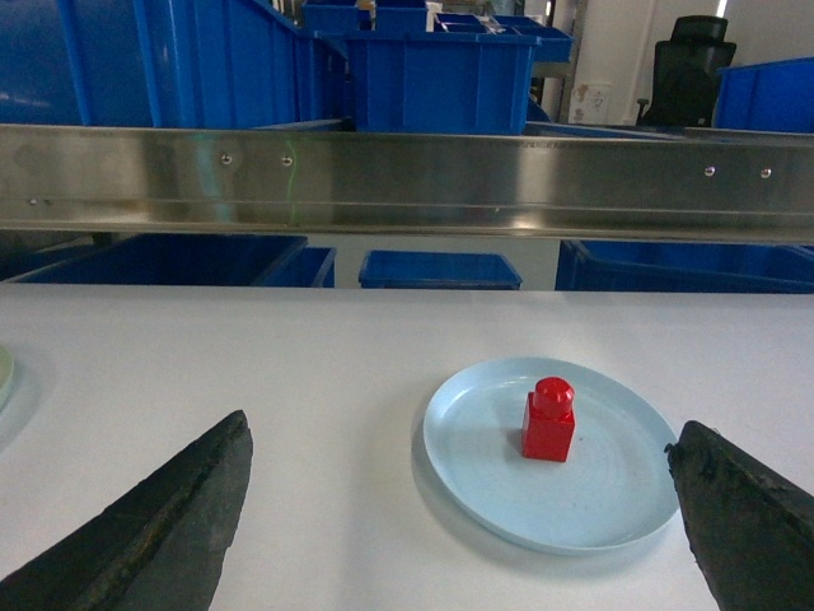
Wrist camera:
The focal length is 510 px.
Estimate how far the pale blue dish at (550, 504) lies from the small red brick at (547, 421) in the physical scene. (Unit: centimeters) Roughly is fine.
about 5cm
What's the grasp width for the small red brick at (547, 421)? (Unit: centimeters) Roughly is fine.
about 3cm
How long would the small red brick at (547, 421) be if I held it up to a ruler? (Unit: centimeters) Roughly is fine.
about 6cm
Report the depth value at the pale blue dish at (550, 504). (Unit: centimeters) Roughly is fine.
about 33cm
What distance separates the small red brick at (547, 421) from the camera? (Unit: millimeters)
about 345mm
